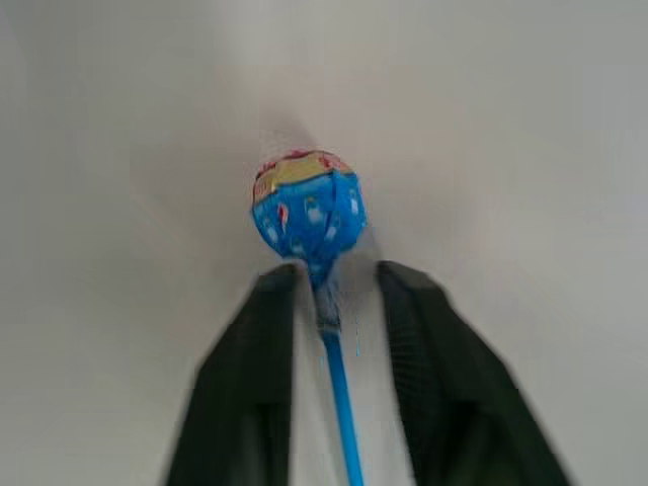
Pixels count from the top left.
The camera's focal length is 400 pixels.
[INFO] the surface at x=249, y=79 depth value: 4in
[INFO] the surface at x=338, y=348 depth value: 4in
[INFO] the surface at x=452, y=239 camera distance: 4in
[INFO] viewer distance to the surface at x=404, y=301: 3in
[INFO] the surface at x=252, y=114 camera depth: 4in
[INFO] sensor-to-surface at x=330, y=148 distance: 4in
